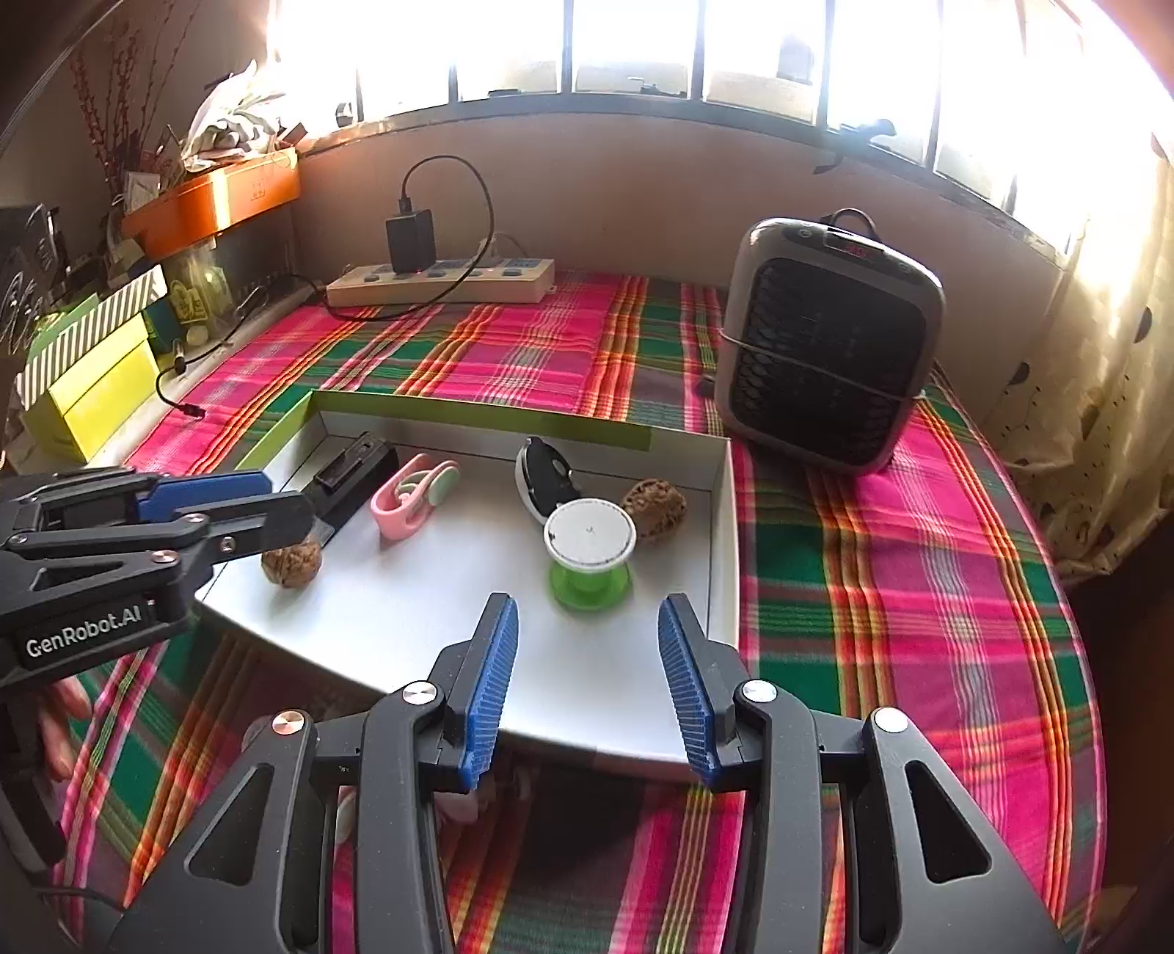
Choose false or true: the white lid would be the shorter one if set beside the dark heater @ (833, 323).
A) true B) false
A
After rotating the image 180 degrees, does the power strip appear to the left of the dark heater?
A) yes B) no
B
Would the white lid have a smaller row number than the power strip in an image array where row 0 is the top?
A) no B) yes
A
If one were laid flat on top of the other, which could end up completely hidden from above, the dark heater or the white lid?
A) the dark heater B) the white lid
B
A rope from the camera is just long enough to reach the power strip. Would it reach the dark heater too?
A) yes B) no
A
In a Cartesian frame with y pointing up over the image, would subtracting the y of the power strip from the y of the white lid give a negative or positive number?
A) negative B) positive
A
